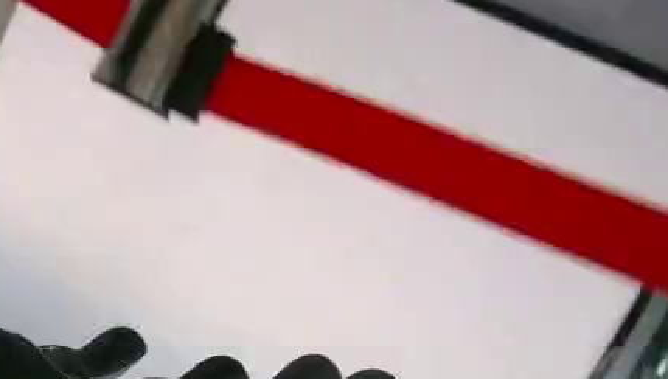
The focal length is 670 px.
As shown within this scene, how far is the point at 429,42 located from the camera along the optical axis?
293.5cm

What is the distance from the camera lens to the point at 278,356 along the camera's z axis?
299.7cm

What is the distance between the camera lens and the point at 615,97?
109.09 inches

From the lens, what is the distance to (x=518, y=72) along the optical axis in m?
2.85

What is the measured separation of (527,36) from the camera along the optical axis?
2848mm

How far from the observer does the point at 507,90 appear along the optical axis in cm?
286.0

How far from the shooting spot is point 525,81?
112.11 inches

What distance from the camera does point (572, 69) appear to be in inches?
110.58
